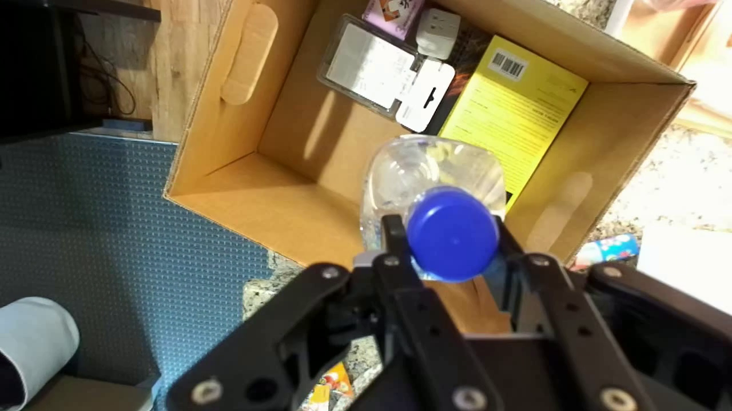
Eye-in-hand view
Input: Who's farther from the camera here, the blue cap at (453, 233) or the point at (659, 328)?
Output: The blue cap at (453, 233)
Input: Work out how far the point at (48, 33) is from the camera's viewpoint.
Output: 1.27 metres
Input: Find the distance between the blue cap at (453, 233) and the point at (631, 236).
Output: 0.61 metres
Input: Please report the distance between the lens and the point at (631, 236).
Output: 0.63 metres
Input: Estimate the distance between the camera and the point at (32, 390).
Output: 1.48 metres
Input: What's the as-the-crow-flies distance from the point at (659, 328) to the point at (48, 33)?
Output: 1.66 metres
